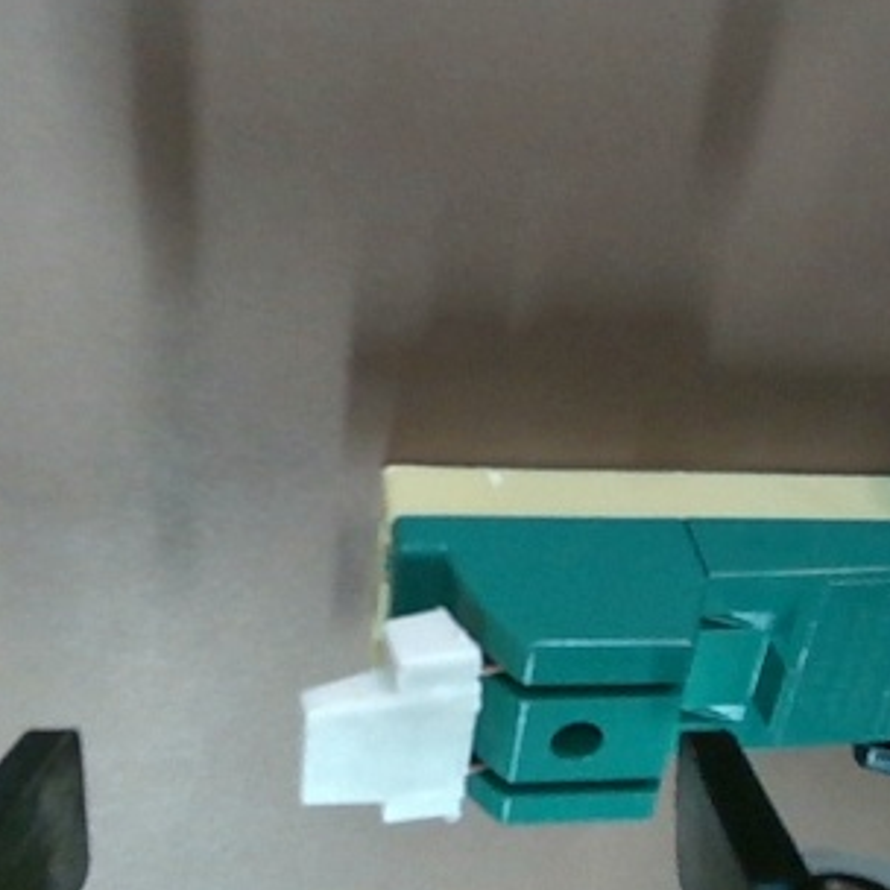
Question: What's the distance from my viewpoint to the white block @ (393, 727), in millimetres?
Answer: About 170 millimetres.

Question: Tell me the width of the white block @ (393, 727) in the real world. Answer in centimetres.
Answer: Somewhere near 2.5 centimetres.

